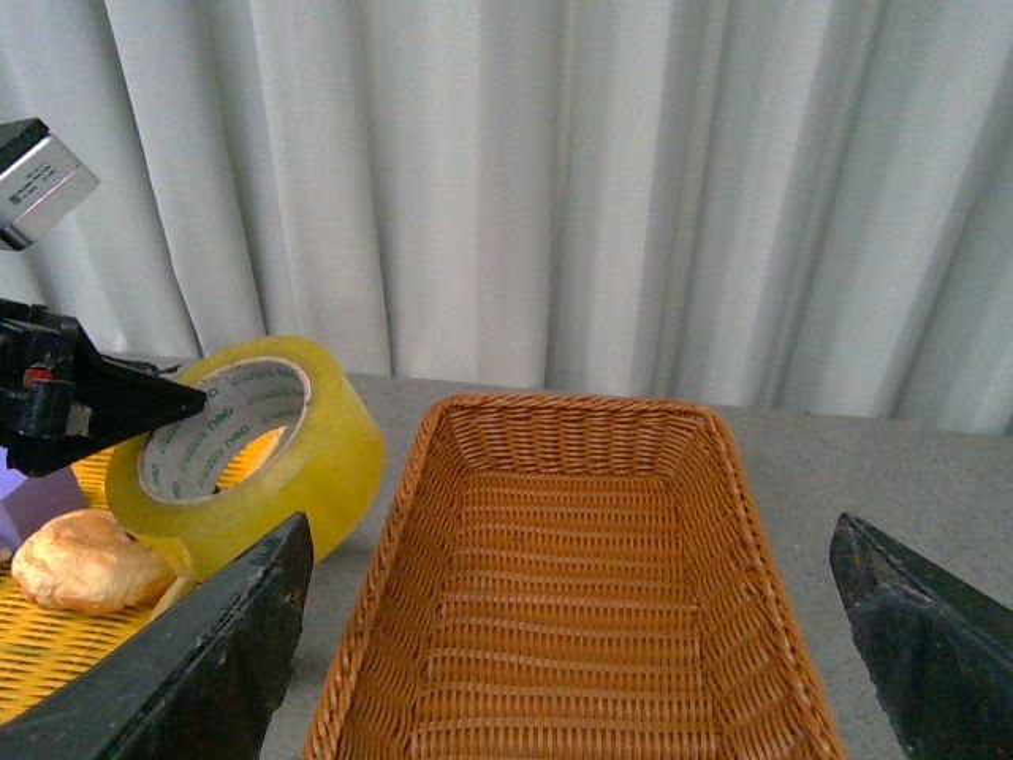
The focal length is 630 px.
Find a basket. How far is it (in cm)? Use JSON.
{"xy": [554, 588], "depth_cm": 43.0}
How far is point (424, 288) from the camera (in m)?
0.654
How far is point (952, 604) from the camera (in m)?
0.077
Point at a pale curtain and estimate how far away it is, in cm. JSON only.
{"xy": [633, 190], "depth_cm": 56.4}
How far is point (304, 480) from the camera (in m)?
0.269
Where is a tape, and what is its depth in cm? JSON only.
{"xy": [303, 459], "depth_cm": 27.0}
